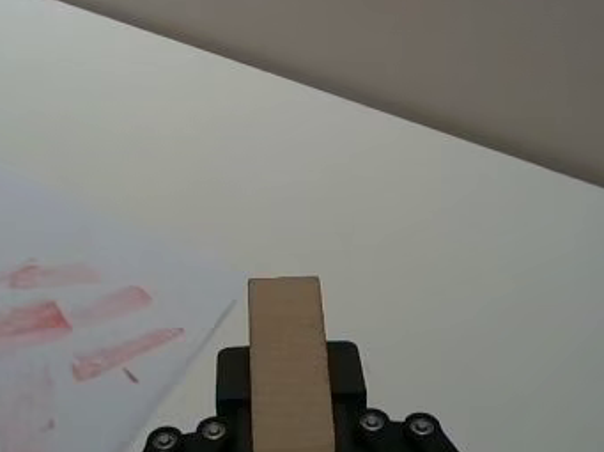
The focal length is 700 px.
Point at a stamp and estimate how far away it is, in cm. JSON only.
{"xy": [289, 385], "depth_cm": 14.9}
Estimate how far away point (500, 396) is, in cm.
26.1
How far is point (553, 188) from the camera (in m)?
0.35
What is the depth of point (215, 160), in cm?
35.1
